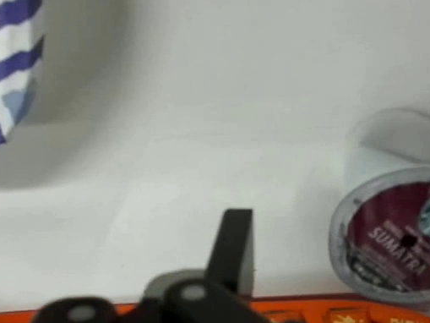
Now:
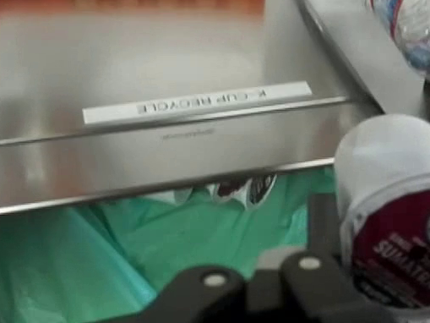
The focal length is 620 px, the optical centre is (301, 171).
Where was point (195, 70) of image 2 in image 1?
out of view
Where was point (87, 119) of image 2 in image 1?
out of view
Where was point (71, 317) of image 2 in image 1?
out of view
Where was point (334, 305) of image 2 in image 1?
on the gripper
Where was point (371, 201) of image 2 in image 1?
moved
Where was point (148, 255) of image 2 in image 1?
out of view
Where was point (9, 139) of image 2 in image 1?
out of view
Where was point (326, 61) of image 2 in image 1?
out of view
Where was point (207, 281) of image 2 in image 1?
on the gripper
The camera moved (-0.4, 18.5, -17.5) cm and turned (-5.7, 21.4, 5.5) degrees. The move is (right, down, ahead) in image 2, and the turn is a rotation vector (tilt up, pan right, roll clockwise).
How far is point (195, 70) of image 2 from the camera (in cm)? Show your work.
In image 1: out of view, so can't triangulate
Depth by eye ≈ 34.7 cm
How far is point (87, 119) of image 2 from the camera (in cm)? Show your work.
In image 1: out of view, so can't triangulate
Depth by eye ≈ 30.8 cm
